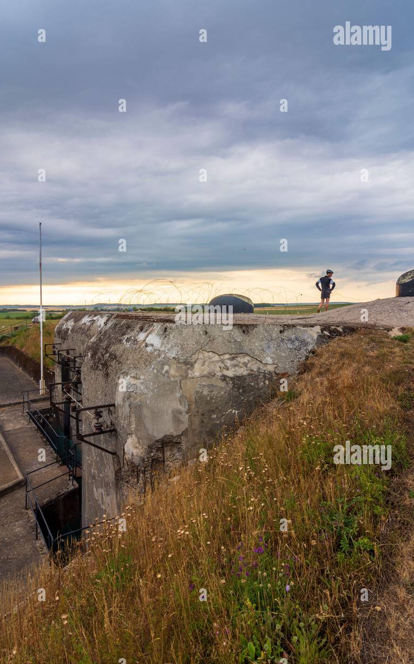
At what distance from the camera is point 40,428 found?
598 inches

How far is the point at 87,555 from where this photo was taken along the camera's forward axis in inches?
161

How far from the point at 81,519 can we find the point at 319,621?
7714 millimetres

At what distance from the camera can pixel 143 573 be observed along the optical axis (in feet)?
10.8

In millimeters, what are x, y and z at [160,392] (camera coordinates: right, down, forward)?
(-662, 870, 5671)

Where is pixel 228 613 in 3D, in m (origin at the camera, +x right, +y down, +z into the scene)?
(0.14, 1.86, 2.59)

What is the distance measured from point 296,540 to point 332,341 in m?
4.50

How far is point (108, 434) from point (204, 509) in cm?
327

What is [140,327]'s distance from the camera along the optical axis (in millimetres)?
6756

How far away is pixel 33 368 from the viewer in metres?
24.8

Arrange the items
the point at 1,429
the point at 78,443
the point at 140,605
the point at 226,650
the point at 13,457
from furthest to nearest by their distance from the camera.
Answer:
1. the point at 1,429
2. the point at 13,457
3. the point at 78,443
4. the point at 140,605
5. the point at 226,650

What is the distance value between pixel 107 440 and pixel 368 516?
465cm

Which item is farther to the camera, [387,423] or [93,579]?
[387,423]

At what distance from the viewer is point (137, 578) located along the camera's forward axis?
314 cm

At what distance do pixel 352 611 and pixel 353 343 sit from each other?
4931mm

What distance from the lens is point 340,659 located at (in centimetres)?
229

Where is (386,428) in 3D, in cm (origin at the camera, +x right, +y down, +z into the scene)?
(200, 108, 445)

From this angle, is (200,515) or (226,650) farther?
(200,515)

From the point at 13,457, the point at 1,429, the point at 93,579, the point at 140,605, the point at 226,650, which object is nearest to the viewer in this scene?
the point at 226,650

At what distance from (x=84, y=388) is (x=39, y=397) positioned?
44.4ft

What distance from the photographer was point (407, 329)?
25.7ft

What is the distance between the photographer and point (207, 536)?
11.0 feet

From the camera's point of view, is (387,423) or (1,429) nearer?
(387,423)
